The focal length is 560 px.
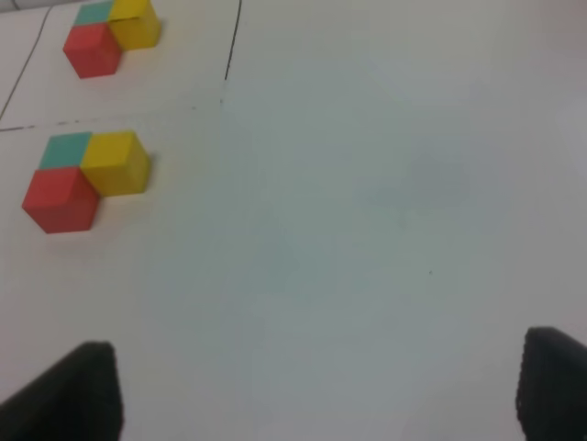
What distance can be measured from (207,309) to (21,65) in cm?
40.9

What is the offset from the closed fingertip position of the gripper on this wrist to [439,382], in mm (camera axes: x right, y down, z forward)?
(88, 71, 233)

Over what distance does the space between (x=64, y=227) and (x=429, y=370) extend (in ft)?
1.026

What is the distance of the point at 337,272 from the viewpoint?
1.352 ft

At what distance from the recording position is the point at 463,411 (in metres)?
0.340

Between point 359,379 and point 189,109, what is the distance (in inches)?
12.39

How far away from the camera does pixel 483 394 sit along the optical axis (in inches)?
13.57

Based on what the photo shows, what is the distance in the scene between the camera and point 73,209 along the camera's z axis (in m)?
0.456

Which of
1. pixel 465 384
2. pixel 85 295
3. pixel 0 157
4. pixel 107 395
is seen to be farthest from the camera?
pixel 0 157

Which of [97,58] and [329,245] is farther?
[97,58]

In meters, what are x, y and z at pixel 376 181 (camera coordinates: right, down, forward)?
(0.067, -0.032, 0.458)

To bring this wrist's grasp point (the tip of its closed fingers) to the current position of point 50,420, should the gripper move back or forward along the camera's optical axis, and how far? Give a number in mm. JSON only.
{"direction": "back", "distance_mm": 30}

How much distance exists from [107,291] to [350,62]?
31.3cm

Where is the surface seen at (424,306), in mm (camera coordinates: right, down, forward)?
(89, 59, 386)

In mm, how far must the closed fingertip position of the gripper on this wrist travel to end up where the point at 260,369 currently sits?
265

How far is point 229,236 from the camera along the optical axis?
0.447m

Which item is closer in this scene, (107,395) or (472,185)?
(107,395)

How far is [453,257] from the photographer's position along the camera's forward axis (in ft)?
1.333

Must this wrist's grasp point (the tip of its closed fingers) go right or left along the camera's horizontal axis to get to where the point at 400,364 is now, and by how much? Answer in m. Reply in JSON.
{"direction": "right", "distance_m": 0.065}

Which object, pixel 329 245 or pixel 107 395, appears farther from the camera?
pixel 329 245

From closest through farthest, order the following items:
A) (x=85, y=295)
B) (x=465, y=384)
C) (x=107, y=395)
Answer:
(x=107, y=395) → (x=465, y=384) → (x=85, y=295)

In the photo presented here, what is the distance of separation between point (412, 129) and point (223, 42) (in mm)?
239

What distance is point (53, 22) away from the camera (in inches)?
26.61

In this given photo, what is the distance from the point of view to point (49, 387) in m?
0.096

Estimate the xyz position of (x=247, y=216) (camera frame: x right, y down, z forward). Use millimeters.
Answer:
(-40, -4, 457)

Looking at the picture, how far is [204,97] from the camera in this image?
0.552 m

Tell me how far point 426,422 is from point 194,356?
0.158m
